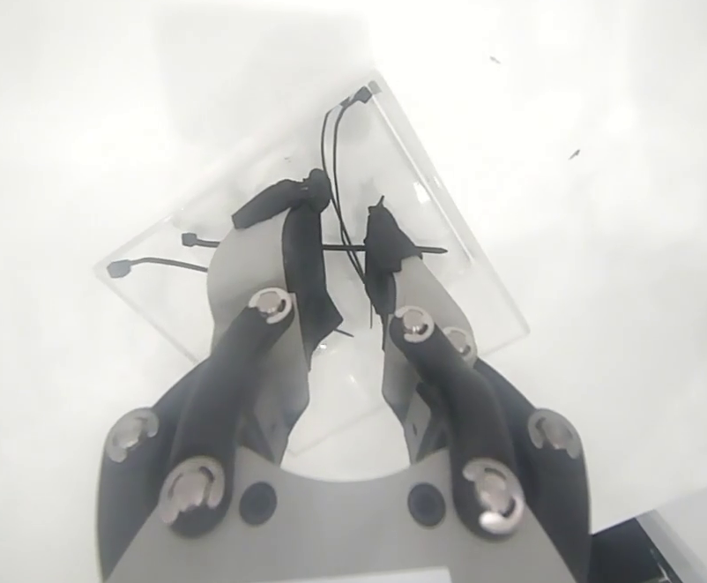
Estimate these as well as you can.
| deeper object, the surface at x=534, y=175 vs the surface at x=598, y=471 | surface at x=598, y=471 |
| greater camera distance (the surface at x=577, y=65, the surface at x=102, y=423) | surface at x=102, y=423 |
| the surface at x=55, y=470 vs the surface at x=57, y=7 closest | surface at x=57, y=7 |
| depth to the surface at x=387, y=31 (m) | 0.113 |
